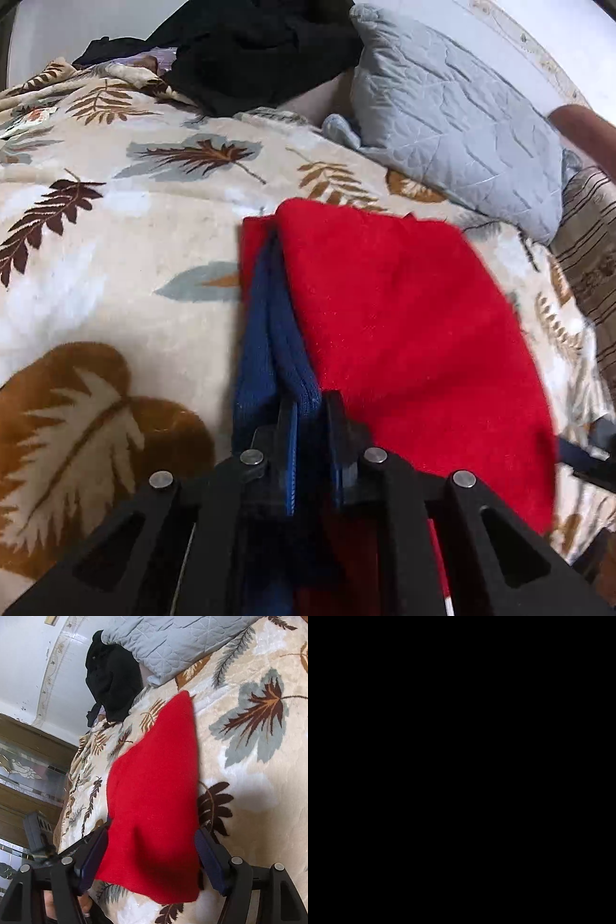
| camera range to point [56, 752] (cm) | 120.5 |
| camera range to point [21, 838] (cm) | 79.6 |
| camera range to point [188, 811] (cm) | 16.2 |
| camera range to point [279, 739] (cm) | 12.7 |
